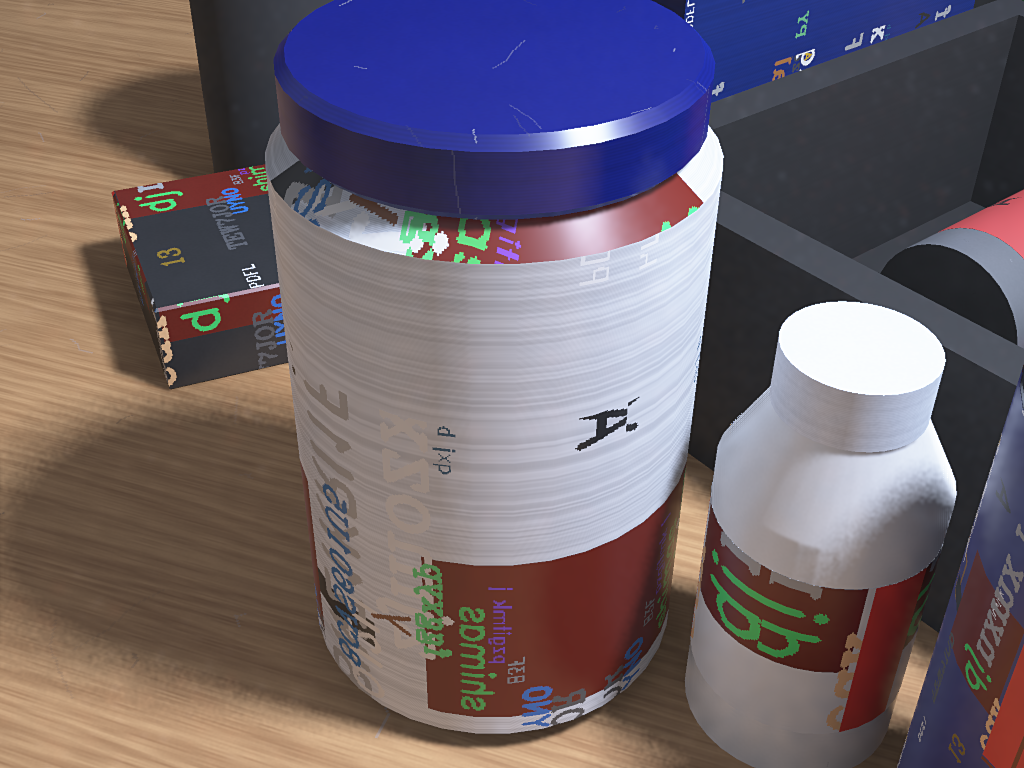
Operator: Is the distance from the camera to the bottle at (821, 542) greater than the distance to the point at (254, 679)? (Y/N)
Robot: N
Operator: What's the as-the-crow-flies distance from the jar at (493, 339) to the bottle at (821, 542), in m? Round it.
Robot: 0.07
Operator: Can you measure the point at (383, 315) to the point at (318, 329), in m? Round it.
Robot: 0.02
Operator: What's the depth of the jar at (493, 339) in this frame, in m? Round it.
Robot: 0.21
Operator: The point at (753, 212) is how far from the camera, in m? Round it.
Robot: 0.32
